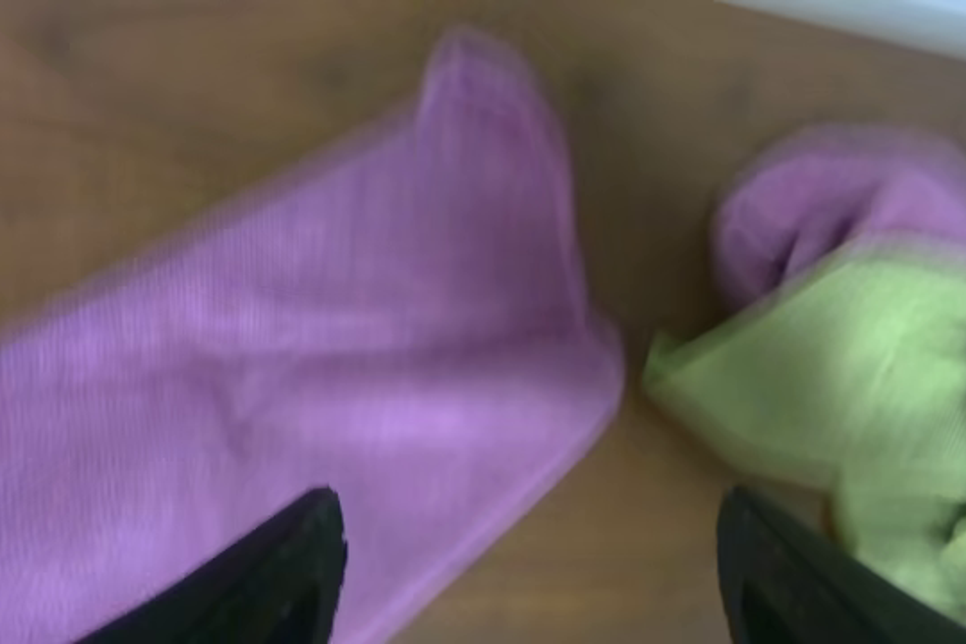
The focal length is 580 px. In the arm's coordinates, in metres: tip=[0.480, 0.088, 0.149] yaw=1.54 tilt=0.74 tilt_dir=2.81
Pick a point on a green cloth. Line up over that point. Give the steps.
Green cloth: at (891, 390)
Going straight down, the gripper lands at: (424, 498)
Gap right in the picture ≈ 0.207 m
Gap up in the picture ≈ 0.048 m
Picture right, in the arm's axes = (cos(yaw), sin(yaw)) = (cos(1.54), sin(1.54)) = (0.031, 1.000)
Picture up, in the arm's axes = (-sin(yaw), cos(yaw)) = (-1.000, 0.031)
Move = gap right · picture right + gap up · picture up = 0.207 · (0.031, 1.000) + 0.048 · (-1.000, 0.031) = (-0.042, 0.208) m
New position = tip + move = (0.480, 0.088) + (-0.042, 0.208) = (0.438, 0.296) m
Distance to move = √((-0.042)² + 0.208²) = 0.212 m
Lined up before moving (within 0.02 m)? 0.212 ≥ 0.02, so no
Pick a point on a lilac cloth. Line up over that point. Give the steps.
Lilac cloth: at (355, 346)
Going straight down, the gripper lands at: (424, 498)
Gap right in the picture ≈ -0.033 m
Gap up in the picture ≈ 0.062 m
Picture right, in the arm's axes = (cos(yaw), sin(yaw)) = (cos(1.54), sin(1.54)) = (0.031, 1.000)
Picture up, in the arm's axes = (-sin(yaw), cos(yaw)) = (-1.000, 0.031)
Move = gap right · picture right + gap up · picture up = -0.033 · (0.031, 1.000) + 0.062 · (-1.000, 0.031) = (-0.063, -0.031) m
New position = tip + move = (0.480, 0.088) + (-0.063, -0.031) = (0.417, 0.057) m
Distance to move = √((-0.063)² + (-0.031)²) = 0.070 m
Lined up before moving (within 0.02 m)? 0.070 ≥ 0.02, so no
